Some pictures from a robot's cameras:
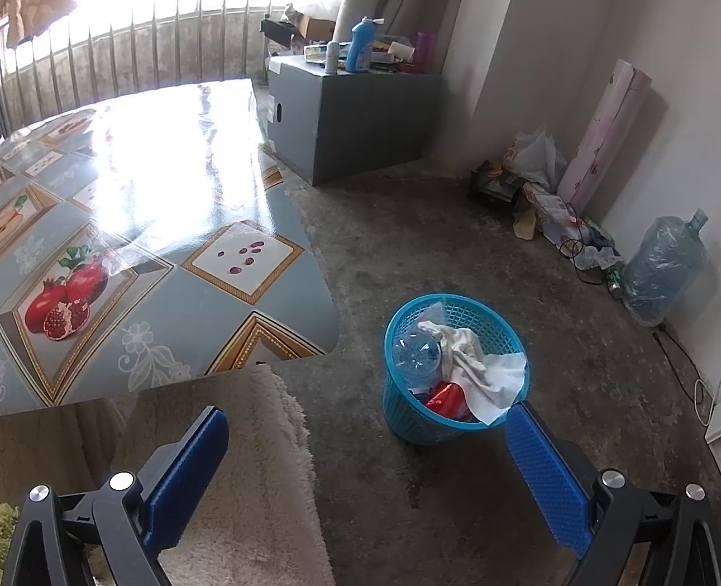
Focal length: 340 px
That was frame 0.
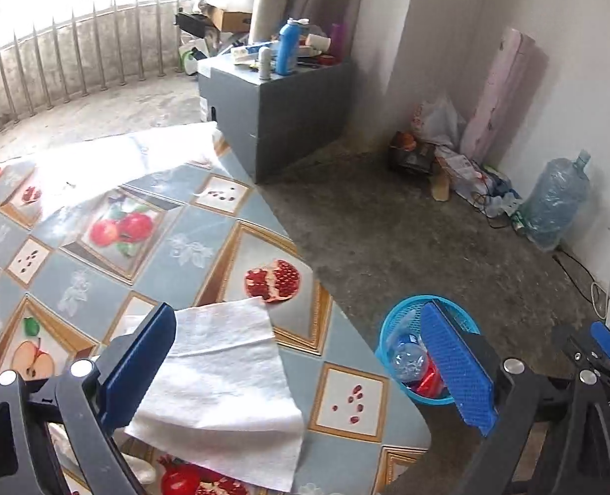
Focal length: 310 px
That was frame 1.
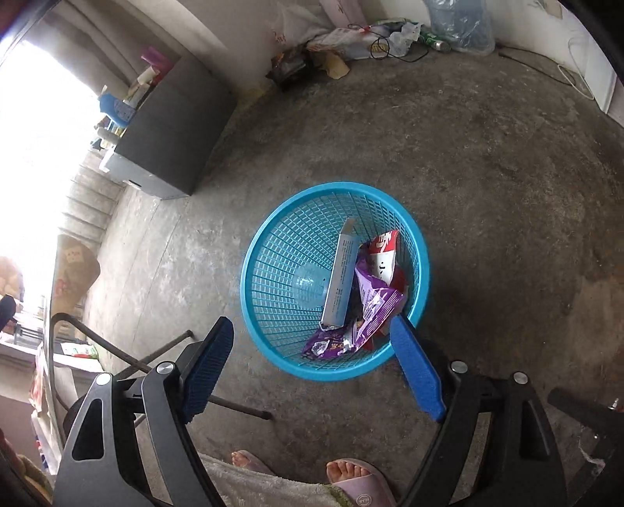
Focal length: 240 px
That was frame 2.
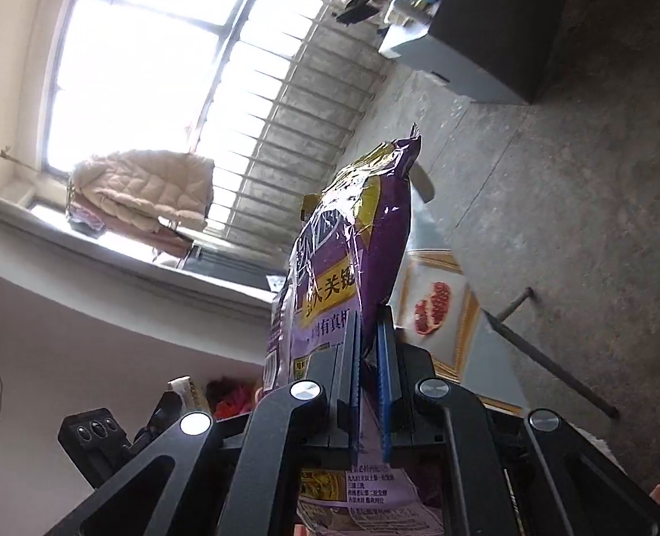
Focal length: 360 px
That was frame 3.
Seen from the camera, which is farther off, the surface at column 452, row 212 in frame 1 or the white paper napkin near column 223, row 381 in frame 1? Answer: the surface at column 452, row 212 in frame 1
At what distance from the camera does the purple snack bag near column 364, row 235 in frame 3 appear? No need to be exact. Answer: 137 mm
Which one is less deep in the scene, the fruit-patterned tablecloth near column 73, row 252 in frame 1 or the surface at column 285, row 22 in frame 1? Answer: the fruit-patterned tablecloth near column 73, row 252 in frame 1
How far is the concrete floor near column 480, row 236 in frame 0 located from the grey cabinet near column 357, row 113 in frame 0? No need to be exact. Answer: 577 mm
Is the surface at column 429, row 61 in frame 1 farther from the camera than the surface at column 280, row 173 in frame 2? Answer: yes
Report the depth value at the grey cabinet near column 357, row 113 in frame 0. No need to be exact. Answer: 1023 mm
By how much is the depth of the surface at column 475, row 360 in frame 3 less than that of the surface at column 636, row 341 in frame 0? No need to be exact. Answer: 617 mm
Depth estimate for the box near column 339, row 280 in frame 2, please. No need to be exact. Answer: 314 mm
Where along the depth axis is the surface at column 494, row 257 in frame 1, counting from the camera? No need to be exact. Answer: 1030 mm
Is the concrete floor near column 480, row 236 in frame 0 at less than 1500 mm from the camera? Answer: yes
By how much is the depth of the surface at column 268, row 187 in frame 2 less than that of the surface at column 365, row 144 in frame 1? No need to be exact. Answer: 696 mm
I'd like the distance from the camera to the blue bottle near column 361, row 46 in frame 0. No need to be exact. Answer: 850 mm
